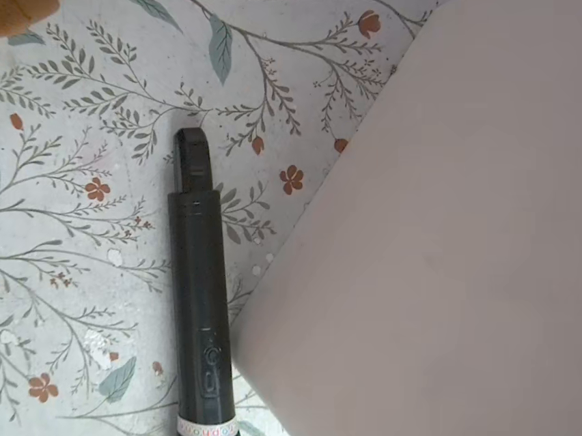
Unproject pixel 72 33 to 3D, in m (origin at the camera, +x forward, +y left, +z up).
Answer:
(0.246, 0.125, 0.103)

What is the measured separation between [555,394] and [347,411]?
7.2cm

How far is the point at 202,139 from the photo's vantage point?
0.873 ft

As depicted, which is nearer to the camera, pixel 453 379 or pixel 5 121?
pixel 453 379

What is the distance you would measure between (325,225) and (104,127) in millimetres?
141

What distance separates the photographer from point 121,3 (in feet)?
0.841

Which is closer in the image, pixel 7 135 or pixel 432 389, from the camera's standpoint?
pixel 432 389

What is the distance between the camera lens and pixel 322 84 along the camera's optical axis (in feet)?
1.016

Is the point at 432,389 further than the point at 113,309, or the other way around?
the point at 113,309

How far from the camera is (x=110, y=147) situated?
0.852ft

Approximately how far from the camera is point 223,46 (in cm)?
28.3

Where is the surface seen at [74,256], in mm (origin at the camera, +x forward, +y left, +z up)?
(256, 129, -22)

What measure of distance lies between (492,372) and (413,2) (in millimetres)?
232

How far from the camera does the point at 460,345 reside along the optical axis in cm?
18.3

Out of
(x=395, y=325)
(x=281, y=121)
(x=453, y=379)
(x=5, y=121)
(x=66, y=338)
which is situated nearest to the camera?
(x=453, y=379)

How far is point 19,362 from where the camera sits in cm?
24.7

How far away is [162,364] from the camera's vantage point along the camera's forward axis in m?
0.284

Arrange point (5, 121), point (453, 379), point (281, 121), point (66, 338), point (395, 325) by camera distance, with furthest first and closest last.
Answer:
1. point (281, 121)
2. point (66, 338)
3. point (5, 121)
4. point (395, 325)
5. point (453, 379)

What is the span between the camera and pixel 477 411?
16.7 centimetres

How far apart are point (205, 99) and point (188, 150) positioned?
0.037 m

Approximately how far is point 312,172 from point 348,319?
11.0 centimetres

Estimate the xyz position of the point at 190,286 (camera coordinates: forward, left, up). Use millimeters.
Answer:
(261, 58, -37)

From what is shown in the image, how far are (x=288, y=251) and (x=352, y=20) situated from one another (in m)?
0.139
